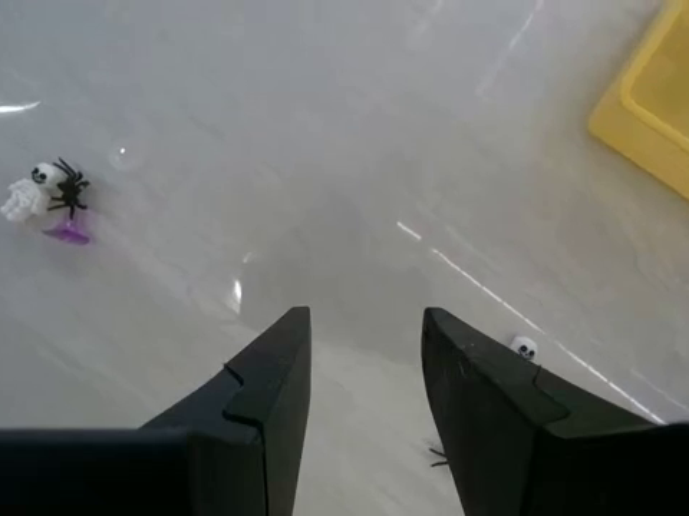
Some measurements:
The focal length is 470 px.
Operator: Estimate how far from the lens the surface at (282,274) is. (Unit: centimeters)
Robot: Around 24.8 cm.
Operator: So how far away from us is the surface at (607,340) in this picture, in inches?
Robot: Depth: 10.1 in.
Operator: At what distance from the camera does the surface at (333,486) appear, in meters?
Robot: Its depth is about 0.252 m.
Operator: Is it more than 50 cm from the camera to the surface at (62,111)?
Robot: no
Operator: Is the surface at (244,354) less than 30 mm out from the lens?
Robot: no
